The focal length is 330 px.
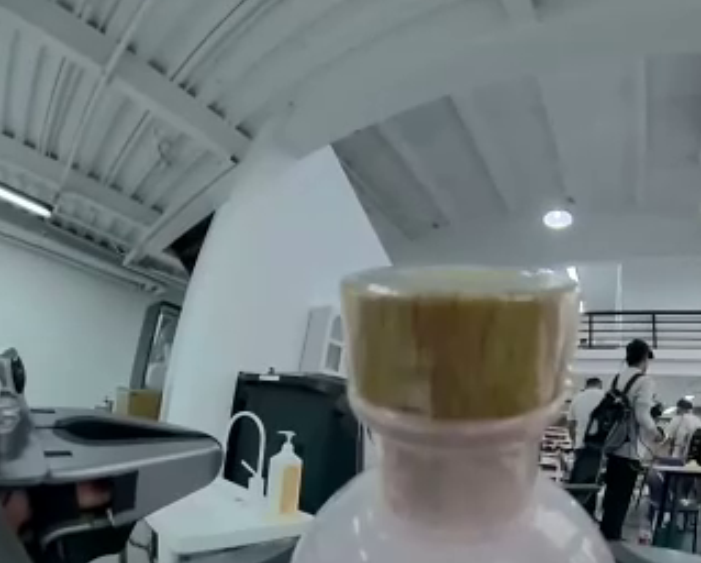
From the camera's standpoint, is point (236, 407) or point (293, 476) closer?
point (293, 476)

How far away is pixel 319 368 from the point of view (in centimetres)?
291.5

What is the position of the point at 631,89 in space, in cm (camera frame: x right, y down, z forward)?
(348.4, -295.1, 342.6)

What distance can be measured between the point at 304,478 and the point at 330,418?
1.016 feet

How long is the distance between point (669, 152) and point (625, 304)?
283.5 cm

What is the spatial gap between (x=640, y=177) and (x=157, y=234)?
22.441ft

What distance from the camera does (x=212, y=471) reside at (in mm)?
181

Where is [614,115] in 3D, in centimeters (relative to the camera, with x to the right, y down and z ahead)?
(355.3, -272.5, 387.1)

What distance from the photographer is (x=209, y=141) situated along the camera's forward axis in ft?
7.553

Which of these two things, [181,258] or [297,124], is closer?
[297,124]

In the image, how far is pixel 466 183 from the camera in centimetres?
622.9

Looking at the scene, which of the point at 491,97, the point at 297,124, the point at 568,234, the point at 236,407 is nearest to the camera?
the point at 236,407

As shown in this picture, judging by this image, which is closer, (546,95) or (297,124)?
(297,124)

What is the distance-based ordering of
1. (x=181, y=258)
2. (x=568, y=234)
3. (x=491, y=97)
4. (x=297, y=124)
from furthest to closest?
(x=568, y=234) > (x=491, y=97) > (x=181, y=258) > (x=297, y=124)

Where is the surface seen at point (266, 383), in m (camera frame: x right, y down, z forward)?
(-0.418, 0.472, 1.594)

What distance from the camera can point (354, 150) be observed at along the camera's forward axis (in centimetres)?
626.0

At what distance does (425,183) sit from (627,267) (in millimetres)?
4261

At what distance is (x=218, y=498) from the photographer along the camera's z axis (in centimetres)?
114.5

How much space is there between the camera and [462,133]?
17.626 feet

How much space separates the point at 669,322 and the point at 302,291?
6.198m

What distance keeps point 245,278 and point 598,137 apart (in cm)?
539.8

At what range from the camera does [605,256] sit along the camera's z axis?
5233 millimetres

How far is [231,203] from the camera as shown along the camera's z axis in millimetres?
2002
